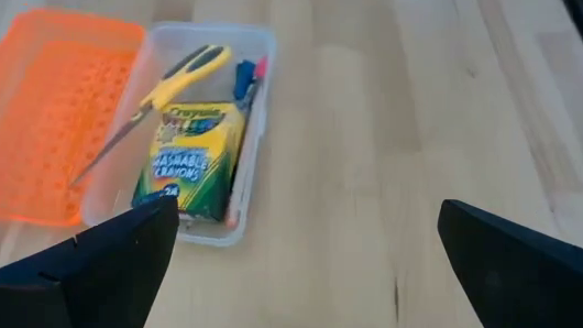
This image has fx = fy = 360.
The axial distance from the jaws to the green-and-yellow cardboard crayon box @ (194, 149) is 7.0 inches.
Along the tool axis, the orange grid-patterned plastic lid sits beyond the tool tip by 9.3 inches.
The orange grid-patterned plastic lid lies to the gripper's left.
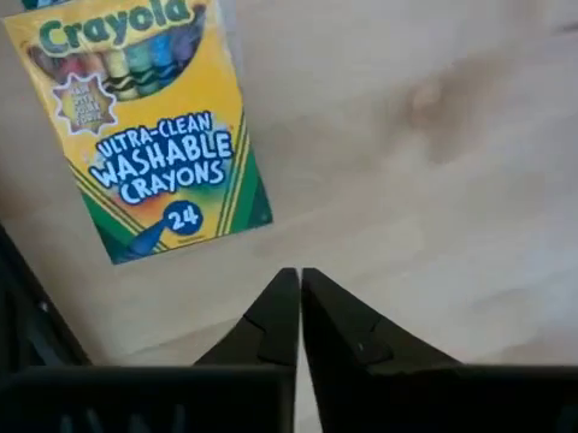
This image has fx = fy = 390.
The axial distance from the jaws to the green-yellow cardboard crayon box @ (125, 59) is 1.8 inches.
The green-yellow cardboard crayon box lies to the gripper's left.
